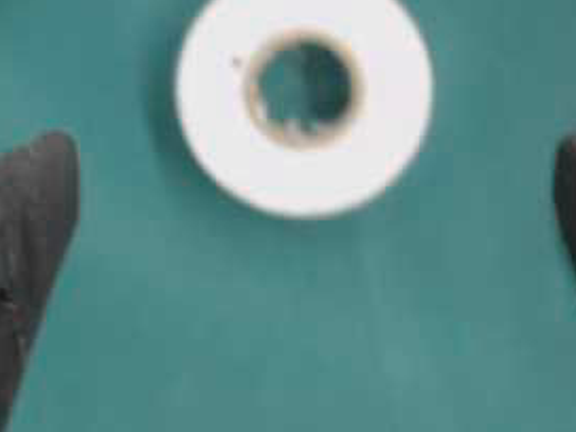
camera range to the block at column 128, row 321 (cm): no block in view
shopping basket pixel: shopping basket not visible
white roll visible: Y
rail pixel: not in this picture
